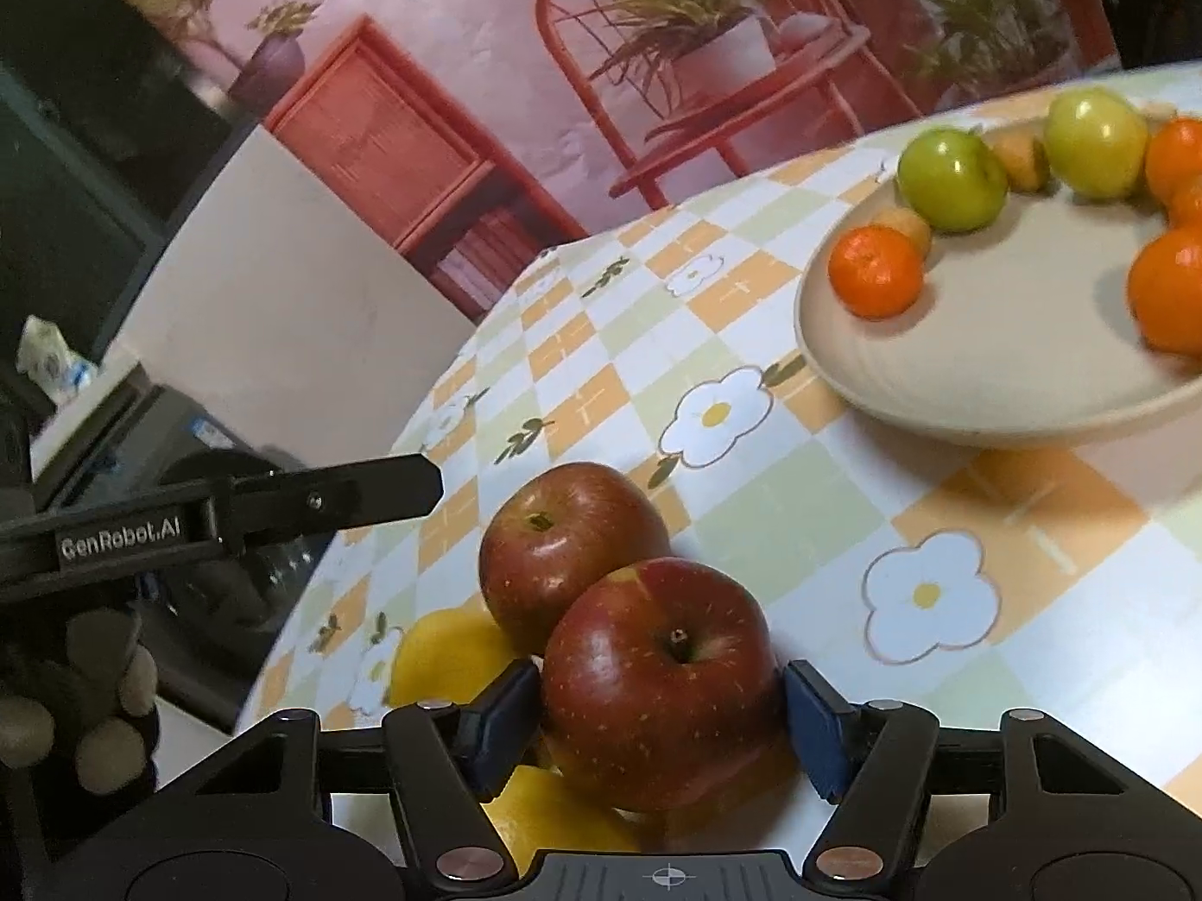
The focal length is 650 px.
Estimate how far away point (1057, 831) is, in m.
0.055
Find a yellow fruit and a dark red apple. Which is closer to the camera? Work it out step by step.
Yellow fruit: at (453, 651), depth ≈ 19.7 cm
Dark red apple: at (659, 674), depth ≈ 12.3 cm
Comparison: 12.3 < 19.7
Closer to the camera: dark red apple
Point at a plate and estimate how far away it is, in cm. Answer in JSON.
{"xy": [1019, 343], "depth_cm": 18.4}
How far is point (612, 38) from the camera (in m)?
0.666
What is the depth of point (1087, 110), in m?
0.163
